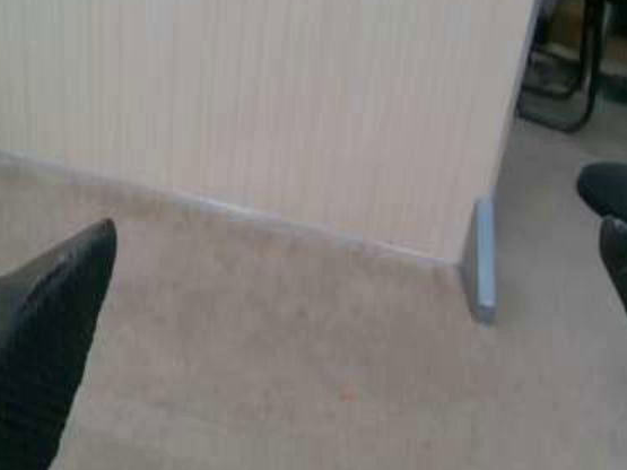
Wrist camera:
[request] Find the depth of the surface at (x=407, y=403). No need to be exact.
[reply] 71 cm.
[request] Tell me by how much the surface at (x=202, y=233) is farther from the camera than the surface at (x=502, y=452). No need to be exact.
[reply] 25 cm.
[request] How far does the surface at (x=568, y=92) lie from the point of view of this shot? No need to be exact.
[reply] 226 cm.
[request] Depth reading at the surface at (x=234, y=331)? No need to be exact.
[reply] 76 cm.
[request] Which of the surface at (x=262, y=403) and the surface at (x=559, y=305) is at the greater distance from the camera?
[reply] The surface at (x=559, y=305).
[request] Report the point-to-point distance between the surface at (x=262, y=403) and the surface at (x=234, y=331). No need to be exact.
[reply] 11 cm.
